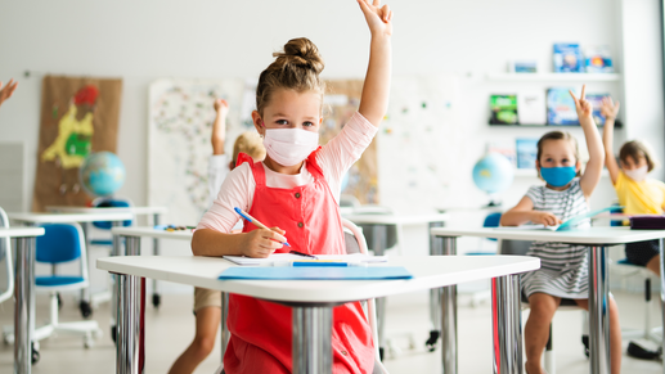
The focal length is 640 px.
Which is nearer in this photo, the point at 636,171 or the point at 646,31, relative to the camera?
the point at 636,171

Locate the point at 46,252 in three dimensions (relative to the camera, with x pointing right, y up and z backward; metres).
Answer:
(-1.59, -0.37, -3.48)

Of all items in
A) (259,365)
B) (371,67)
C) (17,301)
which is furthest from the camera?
(17,301)

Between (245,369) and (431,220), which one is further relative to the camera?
(431,220)

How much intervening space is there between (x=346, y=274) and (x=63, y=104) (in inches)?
190

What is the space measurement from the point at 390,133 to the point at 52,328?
3.02 meters

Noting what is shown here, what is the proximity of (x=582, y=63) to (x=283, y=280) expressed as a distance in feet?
17.3

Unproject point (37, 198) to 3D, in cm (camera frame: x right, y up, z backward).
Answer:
(-241, -10, -510)

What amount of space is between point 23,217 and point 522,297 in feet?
7.38

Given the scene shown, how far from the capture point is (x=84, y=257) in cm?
398

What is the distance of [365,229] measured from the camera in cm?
312

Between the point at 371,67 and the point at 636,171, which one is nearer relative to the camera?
the point at 371,67

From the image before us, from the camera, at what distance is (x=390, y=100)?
5273 mm

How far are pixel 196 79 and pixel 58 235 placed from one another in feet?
6.99

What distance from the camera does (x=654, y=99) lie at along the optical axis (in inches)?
219

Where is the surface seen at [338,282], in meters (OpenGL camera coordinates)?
(0.01, -0.13, -0.90)

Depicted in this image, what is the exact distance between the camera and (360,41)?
535 centimetres

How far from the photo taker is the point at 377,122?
148cm

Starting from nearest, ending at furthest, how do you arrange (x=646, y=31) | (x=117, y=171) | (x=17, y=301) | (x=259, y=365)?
(x=259, y=365) < (x=17, y=301) < (x=117, y=171) < (x=646, y=31)

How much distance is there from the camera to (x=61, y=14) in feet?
17.0

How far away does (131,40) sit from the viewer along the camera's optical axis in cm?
522

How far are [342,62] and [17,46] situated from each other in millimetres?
2736

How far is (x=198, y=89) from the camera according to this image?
205 inches
